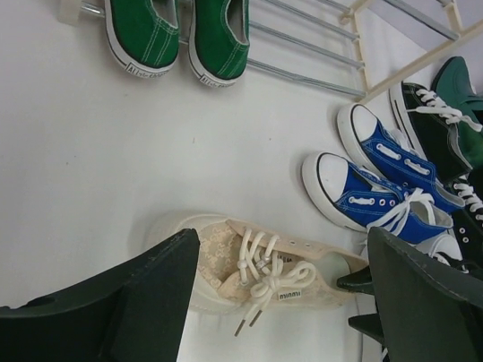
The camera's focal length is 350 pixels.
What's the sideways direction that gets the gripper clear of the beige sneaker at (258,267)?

Right

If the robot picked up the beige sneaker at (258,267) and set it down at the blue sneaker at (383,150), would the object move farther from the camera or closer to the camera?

Farther

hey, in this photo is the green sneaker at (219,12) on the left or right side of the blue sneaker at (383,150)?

Left

